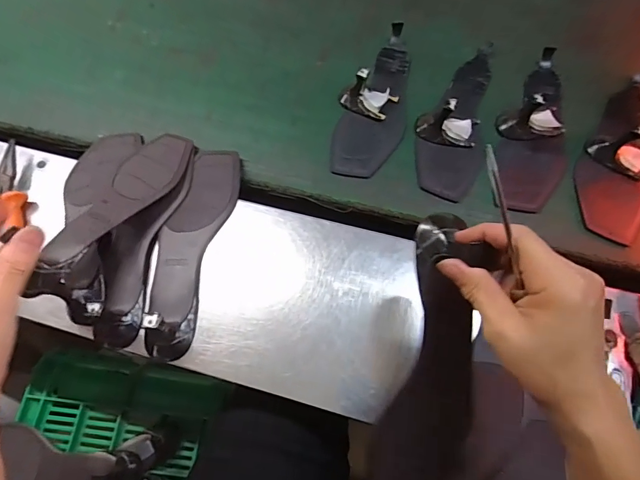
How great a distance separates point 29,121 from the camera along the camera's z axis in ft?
1.888

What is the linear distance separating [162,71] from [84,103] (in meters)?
0.117

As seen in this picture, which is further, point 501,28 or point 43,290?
point 501,28

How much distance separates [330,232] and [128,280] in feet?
0.752

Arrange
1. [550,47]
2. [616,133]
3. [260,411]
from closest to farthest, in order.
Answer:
[260,411] → [616,133] → [550,47]

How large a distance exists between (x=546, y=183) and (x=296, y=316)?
1.157ft

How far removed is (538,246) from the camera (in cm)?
24.4

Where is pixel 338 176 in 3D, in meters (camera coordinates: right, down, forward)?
(0.025, -0.082, 0.514)

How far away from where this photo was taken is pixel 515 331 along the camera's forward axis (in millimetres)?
242

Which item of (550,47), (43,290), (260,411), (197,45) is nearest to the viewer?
(43,290)

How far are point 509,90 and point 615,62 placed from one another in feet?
0.564

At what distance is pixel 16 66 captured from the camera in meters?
0.613

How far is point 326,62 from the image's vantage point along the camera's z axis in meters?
0.590

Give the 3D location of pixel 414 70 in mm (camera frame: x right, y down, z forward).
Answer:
(138, -245, 572)

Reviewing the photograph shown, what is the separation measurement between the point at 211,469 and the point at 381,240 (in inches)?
11.94

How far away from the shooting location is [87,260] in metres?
0.431

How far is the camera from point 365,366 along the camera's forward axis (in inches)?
15.77

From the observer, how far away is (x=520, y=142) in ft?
1.705

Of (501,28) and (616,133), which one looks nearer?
(616,133)

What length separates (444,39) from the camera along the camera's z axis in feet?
1.923

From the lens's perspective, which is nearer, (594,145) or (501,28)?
(594,145)

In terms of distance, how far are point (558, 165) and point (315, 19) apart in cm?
41.8

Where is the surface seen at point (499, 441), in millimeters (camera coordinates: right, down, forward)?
(163, 183, 358)
